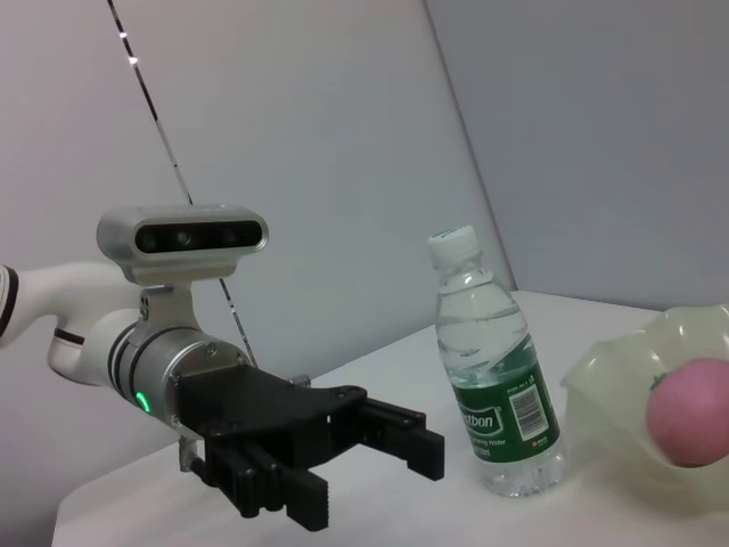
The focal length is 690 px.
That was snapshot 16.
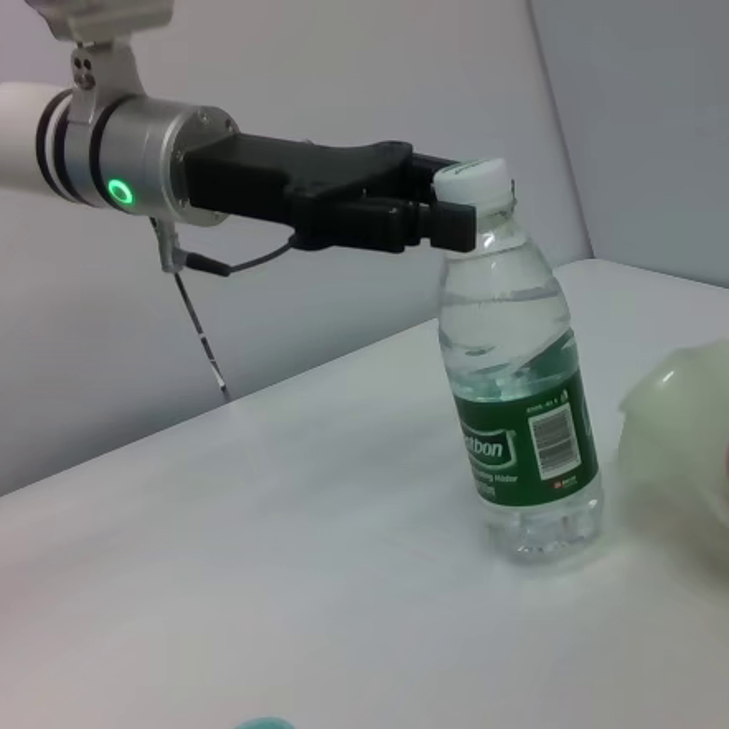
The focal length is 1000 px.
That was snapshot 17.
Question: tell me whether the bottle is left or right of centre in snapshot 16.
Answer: right

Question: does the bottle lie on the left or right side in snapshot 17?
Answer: right

